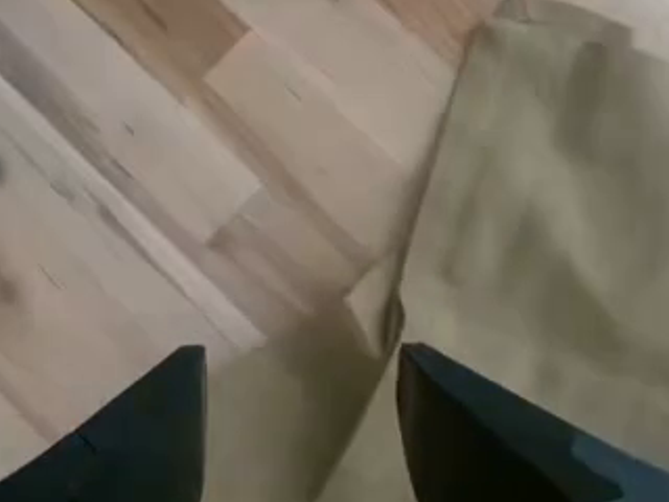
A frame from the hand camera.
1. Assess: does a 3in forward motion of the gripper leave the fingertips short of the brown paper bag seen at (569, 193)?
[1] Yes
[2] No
1
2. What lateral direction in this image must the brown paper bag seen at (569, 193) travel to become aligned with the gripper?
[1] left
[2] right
1
